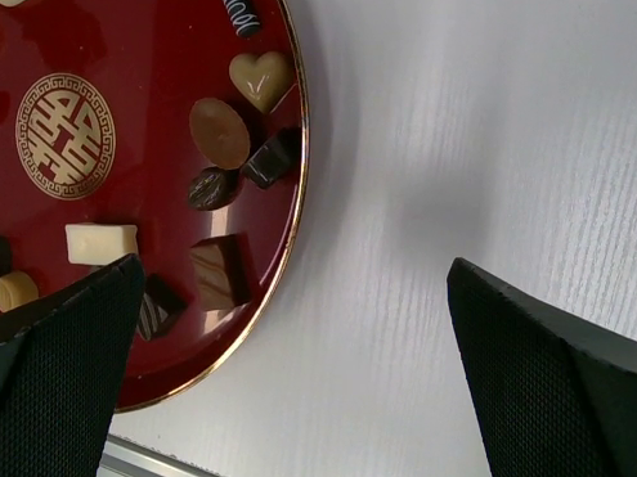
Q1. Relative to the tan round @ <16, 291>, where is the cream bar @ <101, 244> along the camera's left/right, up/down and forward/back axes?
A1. Right by 6.3 centimeters, up by 2.9 centimeters, back by 3.1 centimeters

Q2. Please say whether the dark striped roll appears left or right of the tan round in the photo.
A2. Right

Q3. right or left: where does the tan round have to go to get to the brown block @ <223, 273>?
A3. Right

